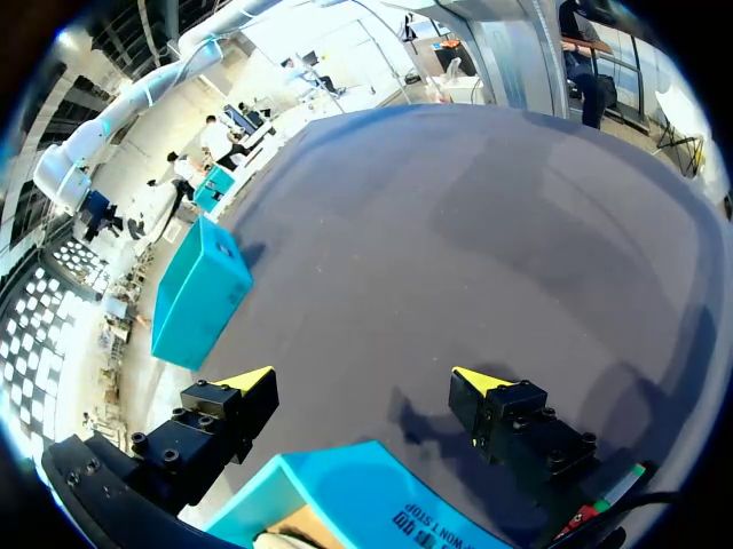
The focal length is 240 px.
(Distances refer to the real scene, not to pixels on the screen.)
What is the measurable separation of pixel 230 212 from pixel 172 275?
1.216ft

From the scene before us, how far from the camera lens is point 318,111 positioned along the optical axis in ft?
10.611

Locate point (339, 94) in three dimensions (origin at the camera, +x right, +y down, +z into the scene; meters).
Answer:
(-0.412, -3.077, 3.130)

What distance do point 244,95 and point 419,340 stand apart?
6.321 metres

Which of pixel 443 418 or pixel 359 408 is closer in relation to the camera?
pixel 443 418

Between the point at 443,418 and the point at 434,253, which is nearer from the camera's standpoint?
the point at 443,418

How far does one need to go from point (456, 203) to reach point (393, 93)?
10.619 feet

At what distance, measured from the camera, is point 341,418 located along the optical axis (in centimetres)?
26.1

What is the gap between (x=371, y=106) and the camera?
249.4 centimetres

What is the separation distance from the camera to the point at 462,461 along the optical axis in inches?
6.89

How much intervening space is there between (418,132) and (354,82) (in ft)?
12.601

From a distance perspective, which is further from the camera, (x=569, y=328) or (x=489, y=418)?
(x=569, y=328)

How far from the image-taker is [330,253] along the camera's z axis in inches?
16.18

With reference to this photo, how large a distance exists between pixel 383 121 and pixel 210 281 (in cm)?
59.9

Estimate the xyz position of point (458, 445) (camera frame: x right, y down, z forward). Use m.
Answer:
(0.093, 0.164, 0.186)

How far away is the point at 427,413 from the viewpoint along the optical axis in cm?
21.9

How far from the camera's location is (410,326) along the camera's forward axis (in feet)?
0.911

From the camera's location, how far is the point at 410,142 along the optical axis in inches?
18.06

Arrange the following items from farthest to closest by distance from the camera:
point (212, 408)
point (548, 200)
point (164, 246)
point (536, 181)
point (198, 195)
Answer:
1. point (164, 246)
2. point (198, 195)
3. point (536, 181)
4. point (548, 200)
5. point (212, 408)

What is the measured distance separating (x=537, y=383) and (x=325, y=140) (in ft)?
2.751

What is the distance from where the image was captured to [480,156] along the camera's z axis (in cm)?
34.4

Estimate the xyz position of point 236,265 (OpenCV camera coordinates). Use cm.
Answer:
(-28.9, -3.2, 49.4)

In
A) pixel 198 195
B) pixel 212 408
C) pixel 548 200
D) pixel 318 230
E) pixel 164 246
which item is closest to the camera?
pixel 212 408
